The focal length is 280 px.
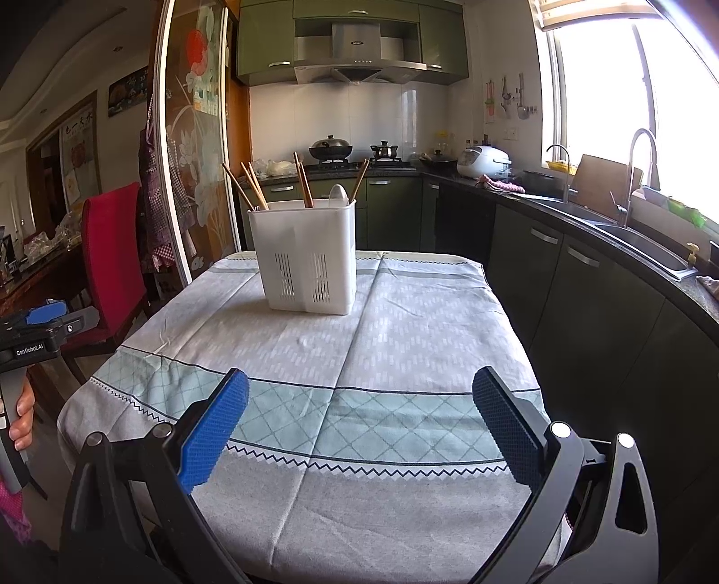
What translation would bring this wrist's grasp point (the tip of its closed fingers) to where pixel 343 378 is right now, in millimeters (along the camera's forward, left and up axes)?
(165, 16, -53)

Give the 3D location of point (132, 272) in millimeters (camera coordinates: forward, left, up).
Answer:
(1002, 1073, 114)

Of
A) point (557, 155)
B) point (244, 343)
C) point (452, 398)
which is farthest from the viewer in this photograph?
point (557, 155)

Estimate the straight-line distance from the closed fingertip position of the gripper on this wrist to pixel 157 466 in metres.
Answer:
0.097

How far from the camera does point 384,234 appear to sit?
6.402 feet

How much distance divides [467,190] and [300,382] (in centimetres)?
124.4

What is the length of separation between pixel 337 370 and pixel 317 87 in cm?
235.2

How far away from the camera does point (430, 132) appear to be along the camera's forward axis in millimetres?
2075

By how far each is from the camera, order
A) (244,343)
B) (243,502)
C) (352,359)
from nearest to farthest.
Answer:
(243,502), (352,359), (244,343)

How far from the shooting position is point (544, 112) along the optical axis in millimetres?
1066

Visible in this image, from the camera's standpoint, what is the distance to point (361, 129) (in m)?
2.013

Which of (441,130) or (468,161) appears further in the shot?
(441,130)

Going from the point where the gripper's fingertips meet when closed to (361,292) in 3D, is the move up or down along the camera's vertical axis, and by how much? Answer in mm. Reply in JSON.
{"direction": "up", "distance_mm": 43}

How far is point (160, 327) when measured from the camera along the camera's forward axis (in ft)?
1.251

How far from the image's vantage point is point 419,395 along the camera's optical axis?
269 millimetres

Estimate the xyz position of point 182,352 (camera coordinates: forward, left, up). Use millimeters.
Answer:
(327, 245, -79)

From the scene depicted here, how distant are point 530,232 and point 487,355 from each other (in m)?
0.745

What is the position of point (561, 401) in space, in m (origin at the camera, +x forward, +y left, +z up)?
(0.687, -0.679, -0.350)

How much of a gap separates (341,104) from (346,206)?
2.154m

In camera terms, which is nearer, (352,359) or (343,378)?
(343,378)

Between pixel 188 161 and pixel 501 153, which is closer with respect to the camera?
pixel 188 161

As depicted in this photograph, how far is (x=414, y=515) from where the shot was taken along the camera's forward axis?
0.523ft

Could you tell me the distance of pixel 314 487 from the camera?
0.184 meters

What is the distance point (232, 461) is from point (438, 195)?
165.4 centimetres

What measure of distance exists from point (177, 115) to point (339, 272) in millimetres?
1120

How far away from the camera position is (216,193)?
1349 mm

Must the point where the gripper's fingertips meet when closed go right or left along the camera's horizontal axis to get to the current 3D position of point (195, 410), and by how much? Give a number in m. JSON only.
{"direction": "left", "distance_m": 0.056}
